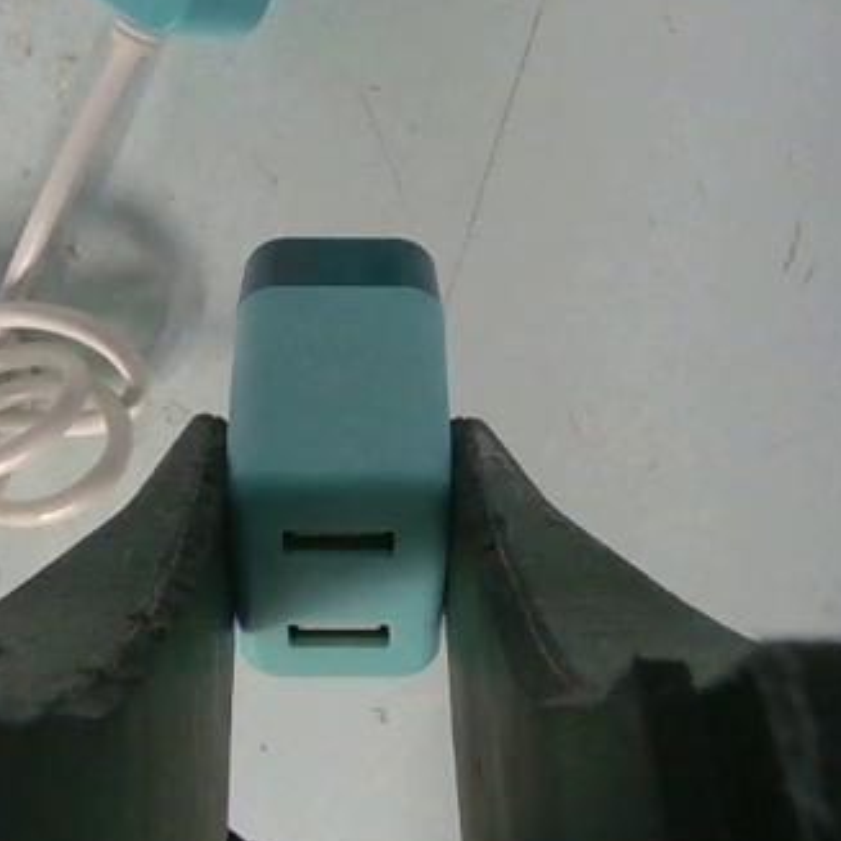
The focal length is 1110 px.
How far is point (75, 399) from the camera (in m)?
0.293
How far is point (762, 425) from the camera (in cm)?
23.2
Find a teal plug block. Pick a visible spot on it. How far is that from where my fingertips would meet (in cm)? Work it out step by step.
Where the fingertips would meet: at (343, 438), depth ≈ 14.9 cm
Teal plug block: at (343, 417), depth ≈ 12.5 cm
Forward = object depth - fingertip depth = 12.5 - 14.9 = -2.4 cm
Right of the fingertips ≈ 0.0 cm
Down from the fingertips ≈ -0.5 cm
Total distance = √(forward² + right² + down²) = √((-2.4)² + 0.0² + (-0.5)²) = 2.5 cm
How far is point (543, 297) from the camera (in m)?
0.252
